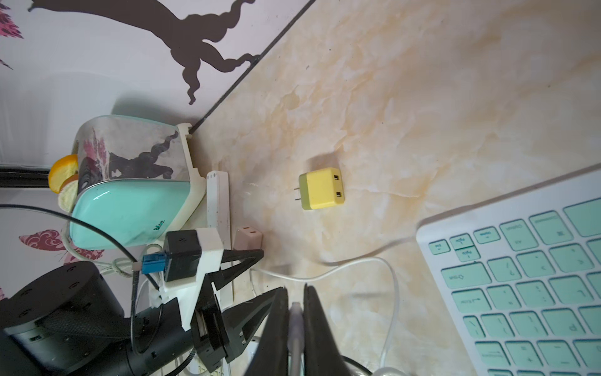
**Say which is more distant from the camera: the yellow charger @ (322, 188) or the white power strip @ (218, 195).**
the white power strip

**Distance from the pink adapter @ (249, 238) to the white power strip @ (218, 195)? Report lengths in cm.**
about 10.3 centimeters

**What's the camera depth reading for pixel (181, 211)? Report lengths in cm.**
about 44.4 centimeters

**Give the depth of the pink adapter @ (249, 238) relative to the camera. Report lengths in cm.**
about 33.0 centimeters

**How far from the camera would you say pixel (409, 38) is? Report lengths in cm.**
about 21.7 centimeters

